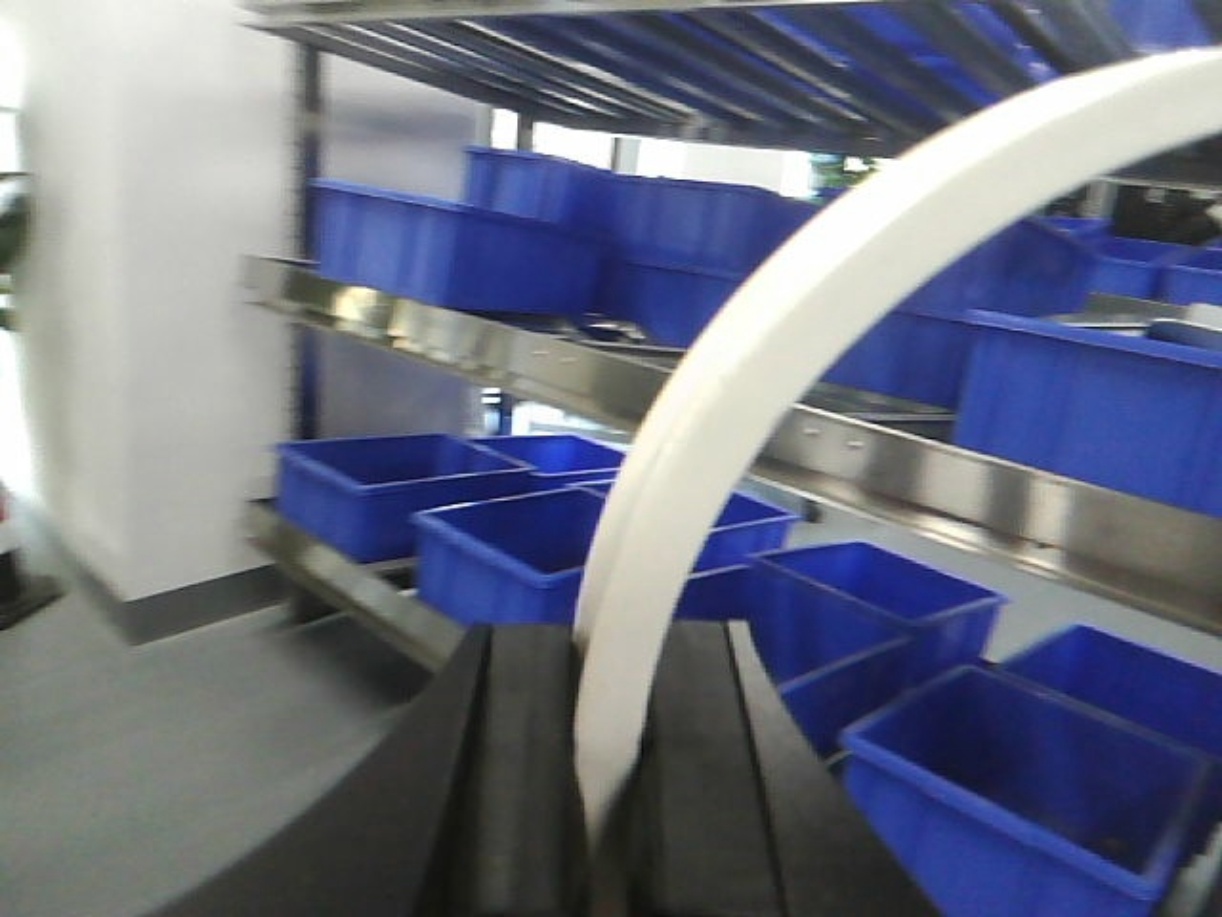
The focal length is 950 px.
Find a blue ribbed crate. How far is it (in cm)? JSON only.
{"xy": [1093, 405], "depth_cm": 90.0}
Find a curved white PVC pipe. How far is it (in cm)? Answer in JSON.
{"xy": [1075, 128], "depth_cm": 8.6}
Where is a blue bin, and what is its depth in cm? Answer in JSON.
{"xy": [354, 491], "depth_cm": 201.9}
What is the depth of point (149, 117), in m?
1.875
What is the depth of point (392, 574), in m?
2.005
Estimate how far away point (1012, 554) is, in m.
0.912
